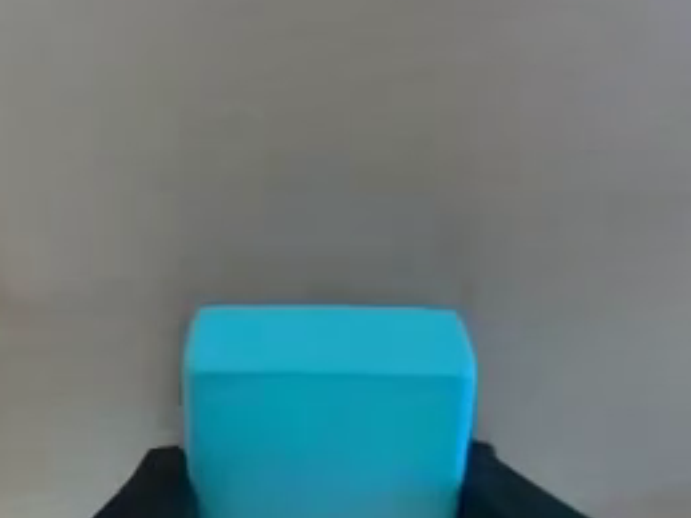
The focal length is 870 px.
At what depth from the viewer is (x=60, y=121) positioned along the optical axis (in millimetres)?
98

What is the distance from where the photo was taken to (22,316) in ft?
0.357

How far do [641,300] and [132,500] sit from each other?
7.0cm

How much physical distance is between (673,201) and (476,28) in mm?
33

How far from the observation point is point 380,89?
100 mm

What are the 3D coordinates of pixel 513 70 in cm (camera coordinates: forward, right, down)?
(10.1, 1.8, -2.0)

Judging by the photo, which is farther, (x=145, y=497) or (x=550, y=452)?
(x=550, y=452)

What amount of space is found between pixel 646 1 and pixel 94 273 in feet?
0.229

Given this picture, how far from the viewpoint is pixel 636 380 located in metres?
0.122

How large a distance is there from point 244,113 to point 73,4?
0.072 feet

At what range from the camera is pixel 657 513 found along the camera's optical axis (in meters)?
0.134

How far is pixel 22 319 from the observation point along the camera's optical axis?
0.109 metres

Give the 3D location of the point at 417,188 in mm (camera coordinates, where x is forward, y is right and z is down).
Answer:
(106, 8, -8)

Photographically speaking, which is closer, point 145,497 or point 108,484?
point 145,497

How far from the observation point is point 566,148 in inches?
4.15

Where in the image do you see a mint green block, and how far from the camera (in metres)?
[321,516], 0.090 metres

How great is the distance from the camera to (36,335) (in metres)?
0.110
